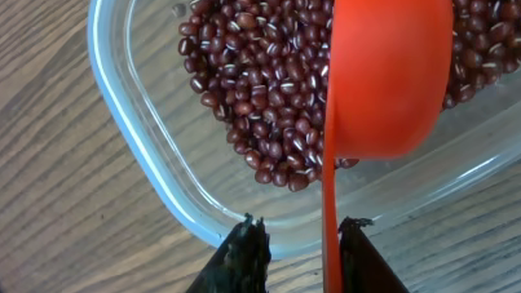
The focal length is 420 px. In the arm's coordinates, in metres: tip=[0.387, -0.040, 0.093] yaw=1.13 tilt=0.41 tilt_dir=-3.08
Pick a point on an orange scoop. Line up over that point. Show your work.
Orange scoop: at (392, 9)
Spot straight below the gripper: (353, 153)
Error right in the image ≈ 0.018 m
Error up in the image ≈ 0.055 m
Image right, in the arm's axes = (cos(yaw), sin(yaw)) = (cos(1.13), sin(1.13)) = (0.427, 0.904)
Image up, in the arm's axes = (-sin(yaw), cos(yaw)) = (-0.904, 0.427)
Move = error right × image right + error up × image up = 0.018 × (0.427, 0.904) + 0.055 × (-0.904, 0.427) = (-0.042, 0.040) m
New position = tip + move = (0.387, -0.040) + (-0.042, 0.040) = (0.345, 0.000) m
Distance to move = √((-0.042)² + 0.040²) = 0.058 m
Lined up before moving (within 0.02 m)? 0.058 ≥ 0.02, so no
